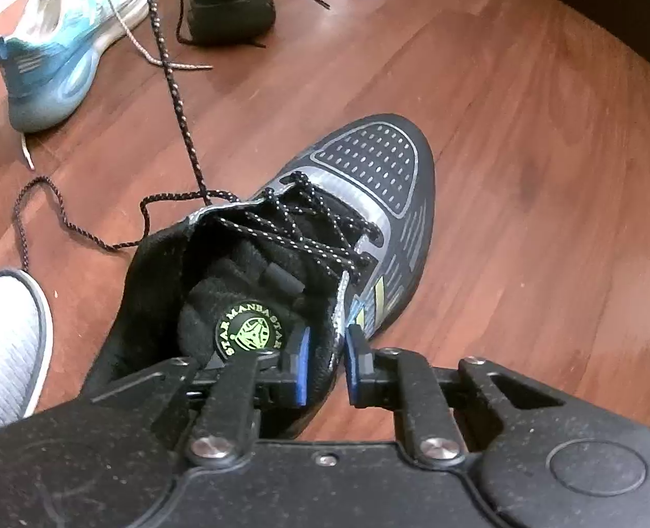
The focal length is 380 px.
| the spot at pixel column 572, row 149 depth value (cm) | 31 |
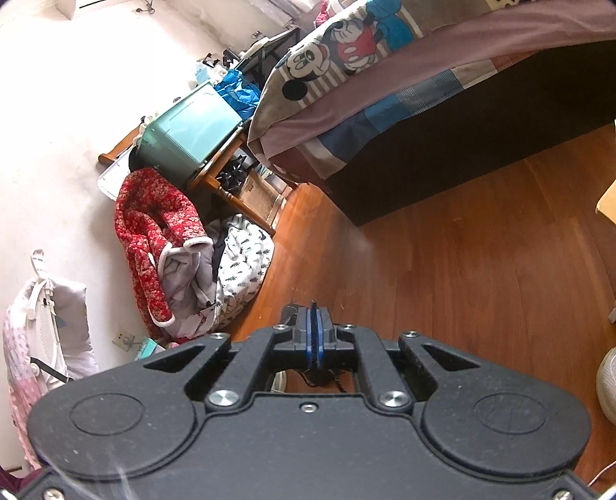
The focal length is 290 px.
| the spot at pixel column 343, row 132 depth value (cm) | 64 |
